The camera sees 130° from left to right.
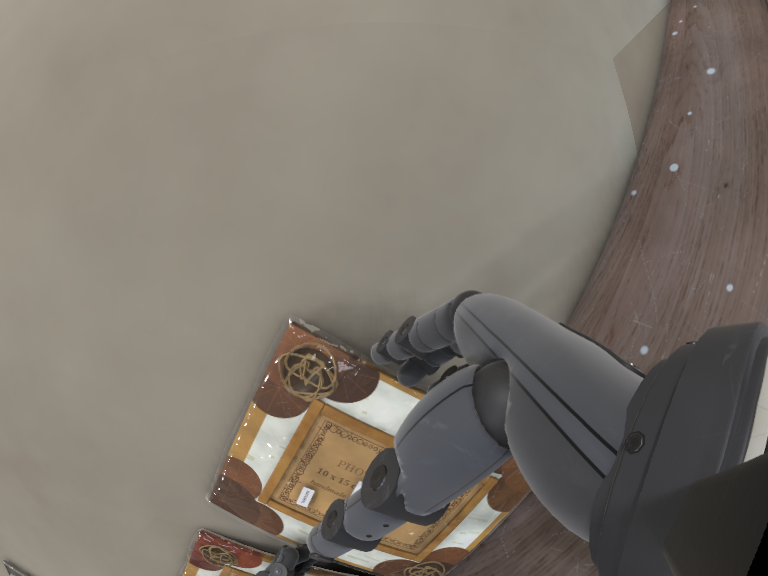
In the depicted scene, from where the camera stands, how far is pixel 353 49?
0.19m

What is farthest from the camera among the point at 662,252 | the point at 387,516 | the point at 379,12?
the point at 662,252

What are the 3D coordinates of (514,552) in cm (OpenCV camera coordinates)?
(11.3, 22.9, 21.5)

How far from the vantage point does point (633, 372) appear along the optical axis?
0.208 ft

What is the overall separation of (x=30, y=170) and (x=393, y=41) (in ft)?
0.94

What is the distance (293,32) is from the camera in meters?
0.18

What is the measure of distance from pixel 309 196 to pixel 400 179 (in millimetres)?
63

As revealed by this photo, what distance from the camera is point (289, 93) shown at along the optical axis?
7.39 inches

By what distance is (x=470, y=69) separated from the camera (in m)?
0.22

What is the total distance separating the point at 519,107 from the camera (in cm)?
23.5

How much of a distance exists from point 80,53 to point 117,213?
13.4 centimetres

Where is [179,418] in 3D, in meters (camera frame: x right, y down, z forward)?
(-0.157, 0.100, 0.214)

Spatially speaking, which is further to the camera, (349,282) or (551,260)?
(551,260)

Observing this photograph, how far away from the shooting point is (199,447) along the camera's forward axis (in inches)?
8.78

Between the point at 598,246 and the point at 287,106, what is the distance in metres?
0.31

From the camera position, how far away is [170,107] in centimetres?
16.6

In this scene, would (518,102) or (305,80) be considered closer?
(305,80)

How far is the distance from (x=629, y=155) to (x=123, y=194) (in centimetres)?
46.4

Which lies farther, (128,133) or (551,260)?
(551,260)

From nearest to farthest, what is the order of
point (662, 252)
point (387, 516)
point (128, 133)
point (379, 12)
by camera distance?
point (387, 516) → point (128, 133) → point (379, 12) → point (662, 252)

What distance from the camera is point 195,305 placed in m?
0.20

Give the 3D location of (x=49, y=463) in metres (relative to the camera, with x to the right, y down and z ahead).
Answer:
(-0.325, 0.171, 0.179)

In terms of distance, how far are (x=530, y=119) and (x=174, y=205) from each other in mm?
277
